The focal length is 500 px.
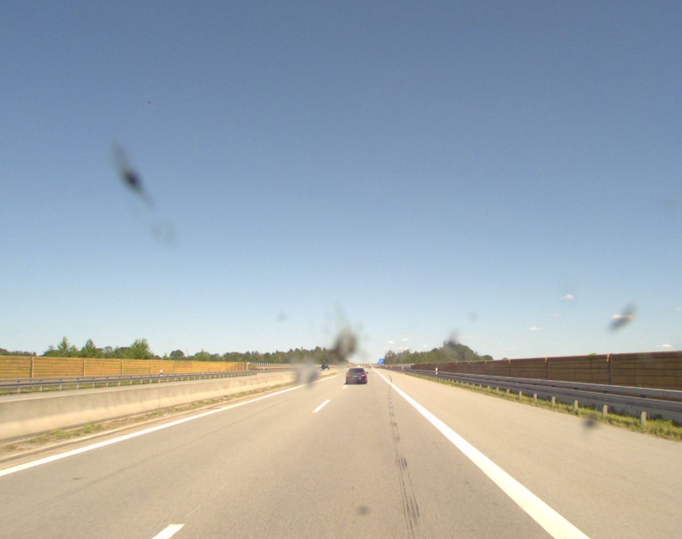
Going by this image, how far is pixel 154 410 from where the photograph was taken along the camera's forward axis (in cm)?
1643

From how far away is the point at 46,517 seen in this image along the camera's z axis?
194 inches

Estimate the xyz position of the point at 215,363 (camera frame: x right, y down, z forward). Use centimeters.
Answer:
(-1809, 1363, 7191)

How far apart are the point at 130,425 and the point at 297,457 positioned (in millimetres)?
7186

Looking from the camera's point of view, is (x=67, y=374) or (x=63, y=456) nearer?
(x=63, y=456)

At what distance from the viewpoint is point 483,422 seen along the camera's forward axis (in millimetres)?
12345

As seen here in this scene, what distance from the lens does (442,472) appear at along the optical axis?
6.59 meters

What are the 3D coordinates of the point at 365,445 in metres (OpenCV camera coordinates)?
(0.47, 3.29, 9.03)

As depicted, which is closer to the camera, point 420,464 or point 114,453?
point 420,464

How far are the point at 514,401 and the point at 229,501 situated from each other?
1674cm

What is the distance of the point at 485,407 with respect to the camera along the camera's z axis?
665 inches

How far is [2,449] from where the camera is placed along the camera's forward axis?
357 inches

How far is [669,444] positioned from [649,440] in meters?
0.40

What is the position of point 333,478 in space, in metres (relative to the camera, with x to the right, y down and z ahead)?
(-0.10, 2.75, 6.28)

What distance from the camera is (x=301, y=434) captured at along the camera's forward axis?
34.9 ft

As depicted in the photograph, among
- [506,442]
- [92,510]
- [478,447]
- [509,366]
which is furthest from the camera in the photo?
[509,366]

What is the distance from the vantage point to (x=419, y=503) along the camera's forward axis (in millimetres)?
5029

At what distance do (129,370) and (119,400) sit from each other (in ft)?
115

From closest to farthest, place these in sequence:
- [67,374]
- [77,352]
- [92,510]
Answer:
[92,510]
[67,374]
[77,352]

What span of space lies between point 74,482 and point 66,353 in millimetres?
43693

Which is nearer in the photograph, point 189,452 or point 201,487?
point 201,487

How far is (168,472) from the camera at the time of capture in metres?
6.95

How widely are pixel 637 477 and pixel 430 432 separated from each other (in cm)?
519
